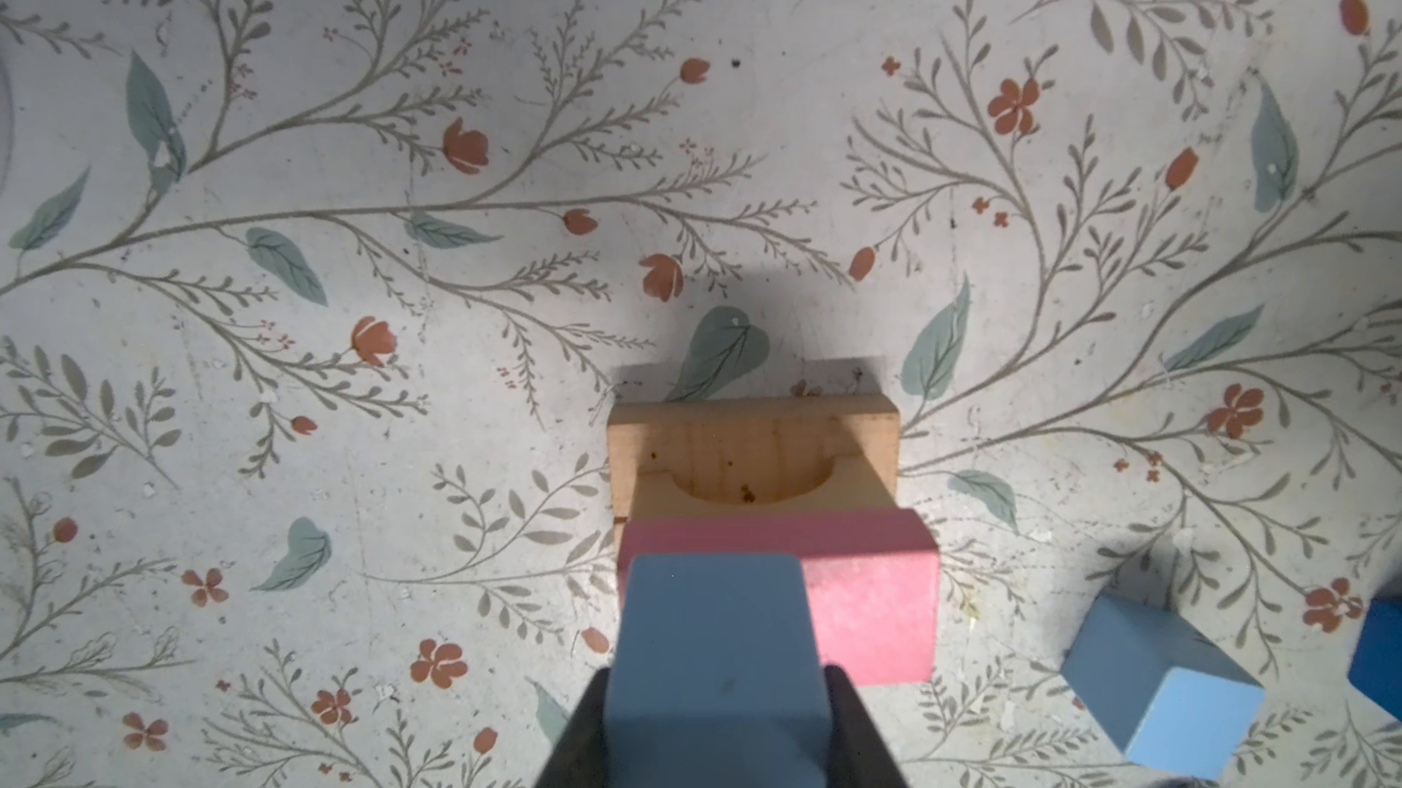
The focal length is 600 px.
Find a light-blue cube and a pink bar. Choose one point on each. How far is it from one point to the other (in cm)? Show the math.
Light-blue cube: at (1172, 699), depth ≈ 15.8 cm
Pink bar: at (865, 551), depth ≈ 11.2 cm
Offset across the image ≈ 10.5 cm
Depth offset = 15.8 - 11.2 = 4.6 cm
Total distance = sqrt(offset across the image^2 + depth offset^2) = sqrt(10.5^2 + 4.6^2) = 11.5 cm
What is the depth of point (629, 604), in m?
0.095
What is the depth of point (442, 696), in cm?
18.4
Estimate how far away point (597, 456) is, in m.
0.167
